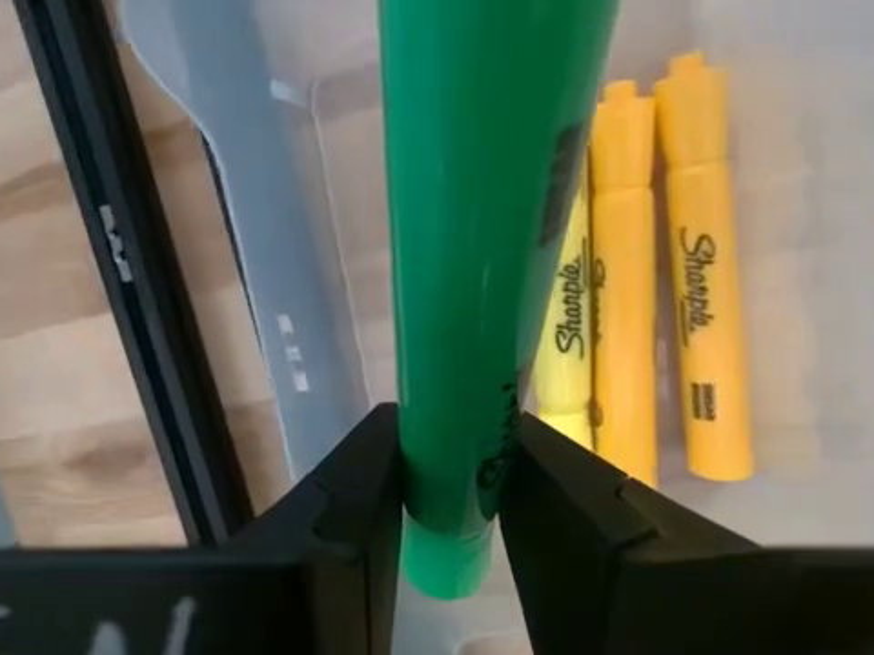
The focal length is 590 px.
[request] What length does the yellow highlighter @ <691, 91> have?
[reply] Roughly 12.0cm.
[request] camera to the yellow highlighter @ <691, 91> distance pls
[reply] Estimated at 15.4cm.
[request] What's nearer the camera in this picture, the thick yellow plastic marker @ <565, 342> or the green marker @ <492, 62>?
[reply] The green marker is nearer the lens.
